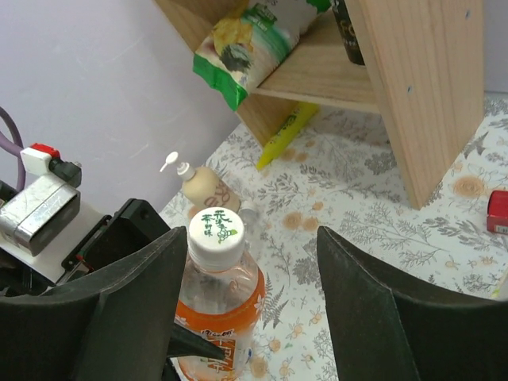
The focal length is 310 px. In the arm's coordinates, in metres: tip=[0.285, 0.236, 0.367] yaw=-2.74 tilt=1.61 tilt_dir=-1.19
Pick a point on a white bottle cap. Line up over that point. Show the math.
White bottle cap: at (216, 229)
Where the gripper would land: (399, 379)
Offset right in the picture ≈ -0.021 m
Offset up in the picture ≈ 0.010 m
Picture right, in the arm's axes = (cos(yaw), sin(yaw)) = (cos(-2.74), sin(-2.74)) = (-0.920, -0.391)
Picture up, in the arm's axes = (-sin(yaw), cos(yaw)) = (0.391, -0.920)
Move = offset right × picture right + offset up × picture up = -0.021 × (-0.920, -0.391) + 0.010 × (0.391, -0.920) = (0.023, -0.001) m
Target = tip + move = (0.285, 0.236) + (0.023, -0.001) = (0.308, 0.235) m
Length of the move = √(0.023² + (-0.001)²) = 0.023 m
Lined up before moving (within 0.02 m)? 0.023 ≥ 0.02, so no
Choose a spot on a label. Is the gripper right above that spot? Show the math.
Label: at (228, 329)
Where the gripper would land: (399, 379)
Offset right in the picture ≈ -0.050 m
Offset up in the picture ≈ -0.019 m, ignoring height (the point only appears above the landing spot because of the viewpoint)
Picture right, in the arm's axes = (cos(yaw), sin(yaw)) = (cos(-2.74), sin(-2.74)) = (-0.920, -0.391)
Picture up, in the arm's axes = (-sin(yaw), cos(yaw)) = (0.391, -0.920)
Move = offset right × picture right + offset up × picture up = -0.050 × (-0.920, -0.391) + (-0.019) × (0.391, -0.920) = (0.039, 0.037) m
Target = tip + move = (0.285, 0.236) + (0.039, 0.037) = (0.324, 0.273) m
Length of the move = √(0.039² + 0.037²) = 0.054 m
Lined up (within 0.02 m)? 0.054 ≥ 0.02, so no
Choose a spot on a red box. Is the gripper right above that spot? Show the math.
Red box: at (494, 218)
Where the gripper would land: (399, 379)
Offset right in the picture ≈ 0.167 m
Offset up in the picture ≈ 0.151 m
Picture right, in the arm's axes = (cos(yaw), sin(yaw)) = (cos(-2.74), sin(-2.74)) = (-0.920, -0.391)
Picture up, in the arm's axes = (-sin(yaw), cos(yaw)) = (0.391, -0.920)
Move = offset right × picture right + offset up × picture up = 0.167 × (-0.920, -0.391) + 0.151 × (0.391, -0.920) = (-0.095, -0.204) m
Target = tip + move = (0.285, 0.236) + (-0.095, -0.204) = (0.190, 0.032) m
Length of the move = √((-0.095)² + (-0.204)²) = 0.225 m
Lined up (within 0.02 m)? 0.225 ≥ 0.02, so no
